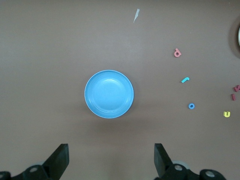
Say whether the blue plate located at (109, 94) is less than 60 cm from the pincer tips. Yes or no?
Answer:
yes
